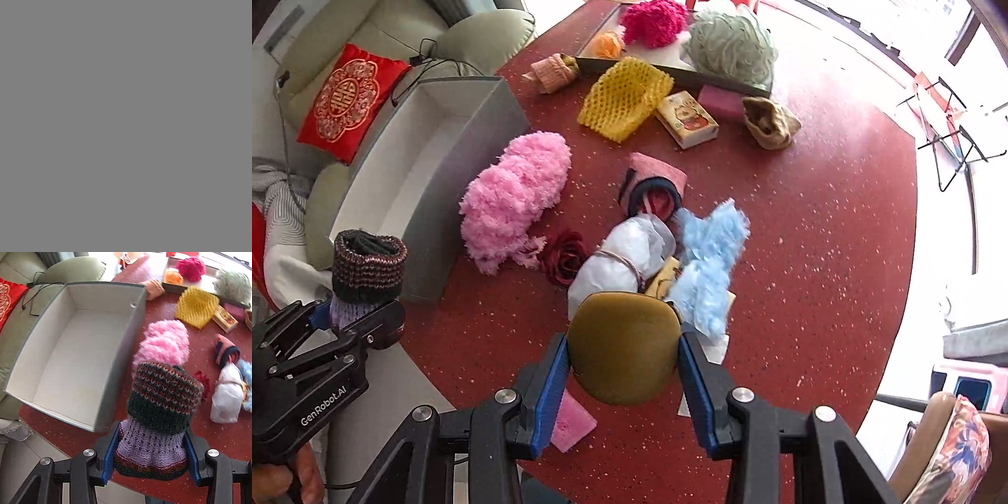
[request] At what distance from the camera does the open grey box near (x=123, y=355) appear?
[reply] ~24.6 cm
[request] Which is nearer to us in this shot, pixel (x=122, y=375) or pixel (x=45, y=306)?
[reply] pixel (x=122, y=375)
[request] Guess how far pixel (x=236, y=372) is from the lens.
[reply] ~23.1 cm
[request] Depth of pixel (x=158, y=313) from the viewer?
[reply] ~36.2 cm
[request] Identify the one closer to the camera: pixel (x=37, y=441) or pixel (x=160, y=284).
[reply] pixel (x=160, y=284)
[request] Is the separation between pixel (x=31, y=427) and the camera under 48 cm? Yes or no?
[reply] yes
